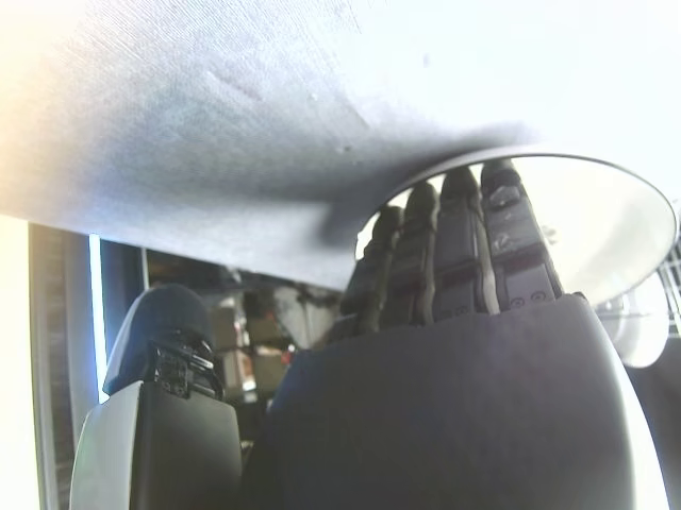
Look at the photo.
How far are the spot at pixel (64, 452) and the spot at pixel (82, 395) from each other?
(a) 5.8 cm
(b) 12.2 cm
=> (a)
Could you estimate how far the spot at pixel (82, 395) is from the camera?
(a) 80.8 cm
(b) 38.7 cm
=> (b)
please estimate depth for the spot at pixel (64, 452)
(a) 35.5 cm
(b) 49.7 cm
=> (a)
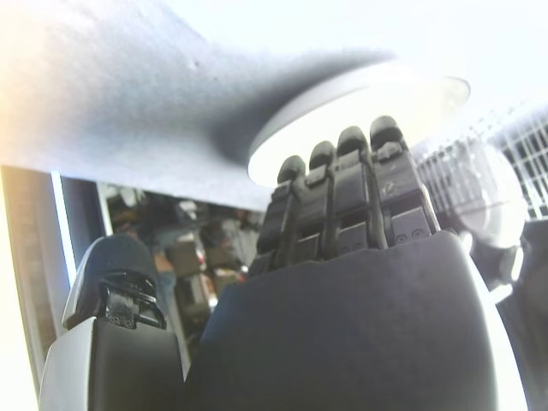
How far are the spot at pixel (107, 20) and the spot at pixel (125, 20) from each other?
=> 0.7 cm.
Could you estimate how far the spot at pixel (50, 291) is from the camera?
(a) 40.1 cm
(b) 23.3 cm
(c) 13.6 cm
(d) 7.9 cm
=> (a)
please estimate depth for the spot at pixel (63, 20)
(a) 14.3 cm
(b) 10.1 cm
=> (b)
